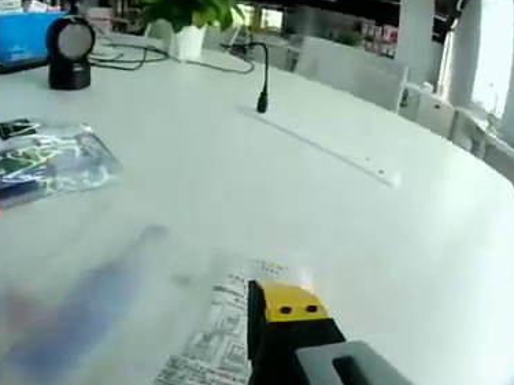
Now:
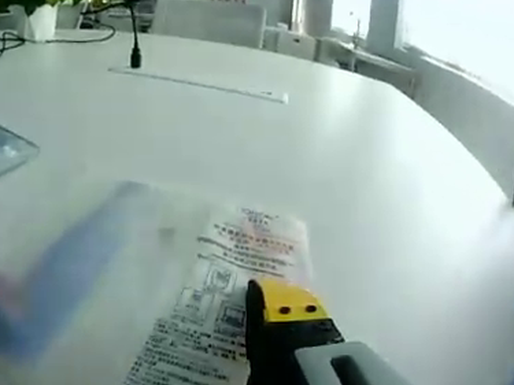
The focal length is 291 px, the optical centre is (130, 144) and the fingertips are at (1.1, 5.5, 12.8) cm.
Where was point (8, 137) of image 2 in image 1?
[107, 158]
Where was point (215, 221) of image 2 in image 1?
[231, 271]
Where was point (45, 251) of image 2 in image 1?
[91, 272]
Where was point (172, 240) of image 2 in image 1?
[186, 288]
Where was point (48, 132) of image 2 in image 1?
[147, 160]
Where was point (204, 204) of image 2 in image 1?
[225, 257]
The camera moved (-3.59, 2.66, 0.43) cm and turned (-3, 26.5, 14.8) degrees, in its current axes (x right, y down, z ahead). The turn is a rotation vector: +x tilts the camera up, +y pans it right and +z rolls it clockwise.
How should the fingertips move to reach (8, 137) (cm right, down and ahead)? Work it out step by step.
In image 1: (107, 158)
Lens distortion: too large to triangulate
Depth by eye ≈ 23.3 cm
Right of the camera ≈ -10.4 cm
Down from the camera ≈ -0.6 cm
From the fingertips = (right, down, depth) - fingertips = (-10.4, -0.6, 23.3) - (1.1, 5.5, 12.8) = (-11.5, -6.1, 10.5) cm
Would the fingertips close on that exact spot? no
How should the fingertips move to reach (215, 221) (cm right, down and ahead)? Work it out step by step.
In image 1: (231, 271)
Lens distortion: too large to triangulate
Depth by eye ≈ 16.0 cm
Right of the camera ≈ 5.0 cm
Down from the camera ≈ 4.4 cm
From the fingertips = (right, down, depth) - fingertips = (5.0, 4.4, 16.0) - (1.1, 5.5, 12.8) = (3.9, -1.1, 3.2) cm
Would the fingertips close on that exact spot? no
